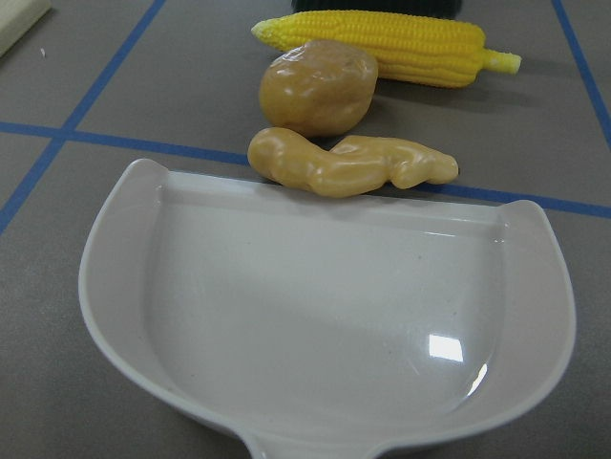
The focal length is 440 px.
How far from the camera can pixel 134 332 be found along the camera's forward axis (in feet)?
0.720

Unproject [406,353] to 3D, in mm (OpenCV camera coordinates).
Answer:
(51, 61, 225)

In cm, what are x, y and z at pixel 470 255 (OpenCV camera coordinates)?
(9.7, 1.4, 26.2)

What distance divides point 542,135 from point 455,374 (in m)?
0.210

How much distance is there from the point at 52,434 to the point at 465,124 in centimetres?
32.2

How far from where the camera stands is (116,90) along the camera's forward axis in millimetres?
344

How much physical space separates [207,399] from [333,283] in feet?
0.290

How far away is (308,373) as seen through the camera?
0.217m

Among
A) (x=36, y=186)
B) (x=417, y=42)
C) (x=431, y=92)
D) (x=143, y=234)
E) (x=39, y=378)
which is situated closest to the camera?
(x=39, y=378)

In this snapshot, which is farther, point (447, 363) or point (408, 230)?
point (408, 230)

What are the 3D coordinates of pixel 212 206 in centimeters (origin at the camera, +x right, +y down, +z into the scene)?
(-5.8, -1.6, 27.5)

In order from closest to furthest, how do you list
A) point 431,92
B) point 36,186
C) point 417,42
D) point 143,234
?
point 143,234 → point 36,186 → point 417,42 → point 431,92

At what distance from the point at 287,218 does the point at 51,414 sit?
0.512 feet

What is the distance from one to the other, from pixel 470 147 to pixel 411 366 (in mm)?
175

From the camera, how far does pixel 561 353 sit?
7.56 inches

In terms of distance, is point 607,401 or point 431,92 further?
point 431,92

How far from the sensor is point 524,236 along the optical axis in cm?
25.8

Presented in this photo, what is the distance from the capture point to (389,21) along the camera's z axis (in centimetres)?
33.5

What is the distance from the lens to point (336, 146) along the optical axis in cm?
28.1

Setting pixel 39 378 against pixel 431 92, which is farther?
pixel 431 92

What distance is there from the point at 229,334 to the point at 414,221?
0.130m

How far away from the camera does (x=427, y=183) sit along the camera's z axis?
0.298 metres

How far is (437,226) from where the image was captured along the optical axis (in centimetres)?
27.2
